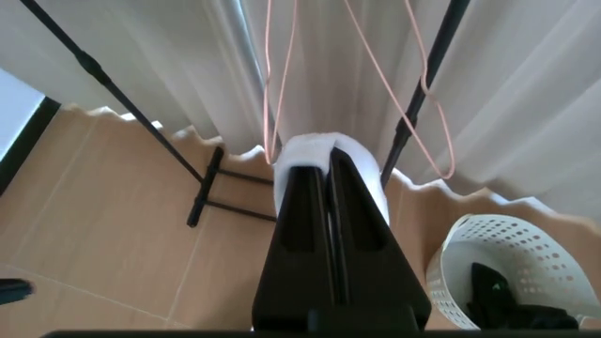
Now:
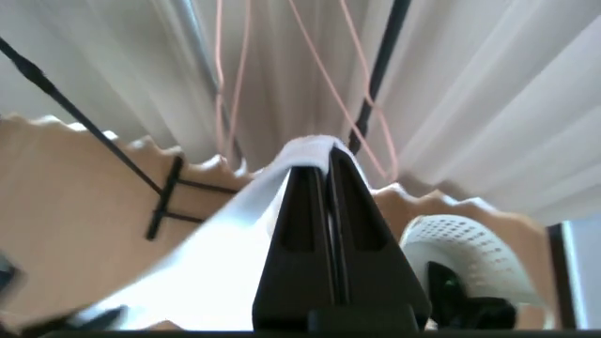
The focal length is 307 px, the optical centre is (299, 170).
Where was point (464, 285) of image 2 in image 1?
[513, 291]
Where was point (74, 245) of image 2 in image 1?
[124, 228]
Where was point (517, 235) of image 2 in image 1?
[578, 240]
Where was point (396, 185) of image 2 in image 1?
[441, 181]
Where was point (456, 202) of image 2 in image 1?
[507, 201]
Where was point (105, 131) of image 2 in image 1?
[153, 122]
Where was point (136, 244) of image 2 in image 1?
[178, 230]
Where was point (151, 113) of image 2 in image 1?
[195, 104]
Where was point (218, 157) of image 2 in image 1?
[258, 148]
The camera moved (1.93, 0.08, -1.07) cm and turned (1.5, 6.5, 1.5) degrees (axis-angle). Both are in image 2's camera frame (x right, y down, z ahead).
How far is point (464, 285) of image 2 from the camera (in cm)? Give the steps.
In image 1: (513, 291)
Lens distortion: small
Corrected for the turn = (513, 291) rotated by (-1.5, -6.5, -1.5) degrees = (470, 287)
Disparity in x = 470 - 464 = 6 px, too small to triangulate
Depth by eye ≈ 120.9 cm
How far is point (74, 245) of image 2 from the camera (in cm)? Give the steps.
In image 1: (124, 228)
Lens distortion: small
Corrected for the turn = (124, 228) rotated by (-1.5, -6.5, -1.5) degrees = (75, 247)
Disparity in y = 247 - 245 = 2 px, too small to triangulate
Depth by eye ≈ 132.3 cm
